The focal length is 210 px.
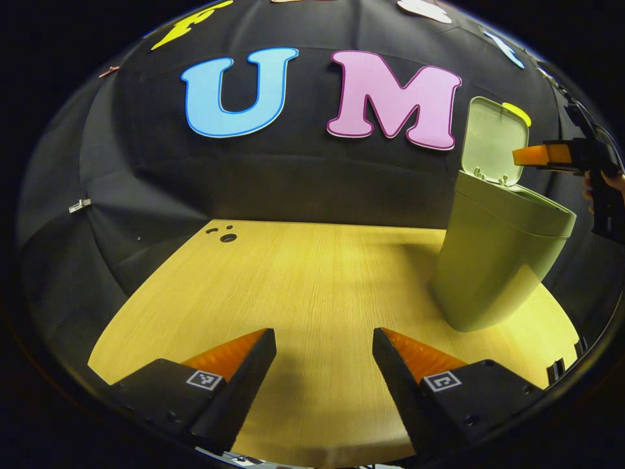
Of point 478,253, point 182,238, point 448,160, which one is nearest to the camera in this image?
point 478,253

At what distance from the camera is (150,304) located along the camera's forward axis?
34.3 centimetres

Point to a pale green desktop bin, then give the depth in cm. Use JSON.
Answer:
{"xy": [494, 260], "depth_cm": 20.7}

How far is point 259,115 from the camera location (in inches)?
17.41

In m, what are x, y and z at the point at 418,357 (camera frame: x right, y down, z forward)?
(0.061, 0.082, 0.090)

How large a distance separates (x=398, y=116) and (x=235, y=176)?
0.491 metres

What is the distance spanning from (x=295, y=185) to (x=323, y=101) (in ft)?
0.929

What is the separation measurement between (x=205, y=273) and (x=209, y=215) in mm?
293

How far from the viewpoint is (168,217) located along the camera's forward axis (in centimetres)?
62.9

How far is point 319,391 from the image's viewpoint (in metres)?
0.217

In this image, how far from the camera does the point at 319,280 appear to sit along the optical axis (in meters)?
0.455

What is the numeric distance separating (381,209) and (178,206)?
0.684 metres

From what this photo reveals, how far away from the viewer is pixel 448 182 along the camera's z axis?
513 millimetres

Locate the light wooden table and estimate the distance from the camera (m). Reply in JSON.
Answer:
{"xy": [308, 273], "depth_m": 0.474}

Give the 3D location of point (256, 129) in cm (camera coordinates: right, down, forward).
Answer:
(-15.0, -31.1, 46.7)

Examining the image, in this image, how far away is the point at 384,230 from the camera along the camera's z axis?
667mm

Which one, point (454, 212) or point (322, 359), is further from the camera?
point (454, 212)

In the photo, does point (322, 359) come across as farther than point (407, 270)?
No

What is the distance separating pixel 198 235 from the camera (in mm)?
634
